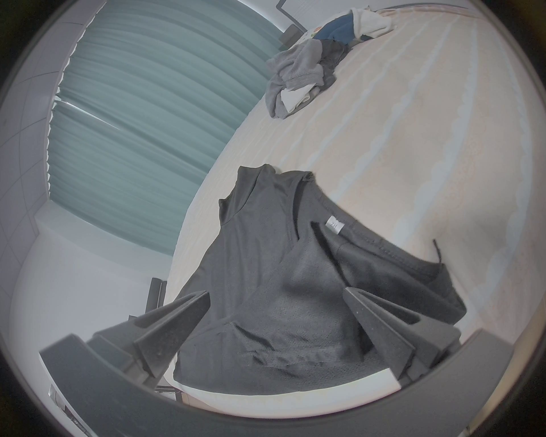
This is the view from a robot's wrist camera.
estimated depth of pixel 158,139: 117 cm.
estimated depth of pixel 151,118: 101 cm.
distance to pixel 215,252 minus distance to pixel 378,303: 27 cm.
camera depth of pixel 291,298: 13 cm.
pixel 170,199 z-depth: 162 cm.
3D dist pixel 215,252 to pixel 291,298: 25 cm.
distance from camera to pixel 145,220: 169 cm.
